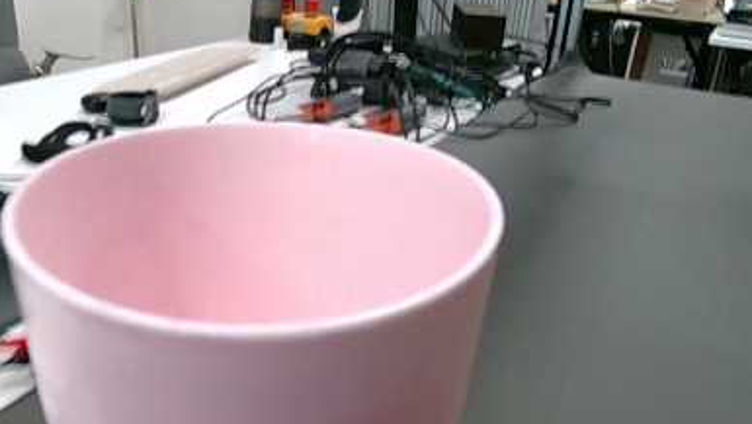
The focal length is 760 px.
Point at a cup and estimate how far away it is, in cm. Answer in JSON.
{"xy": [252, 299], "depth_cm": 14.3}
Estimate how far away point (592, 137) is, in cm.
110.3
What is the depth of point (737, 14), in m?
2.60
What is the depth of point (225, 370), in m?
0.08
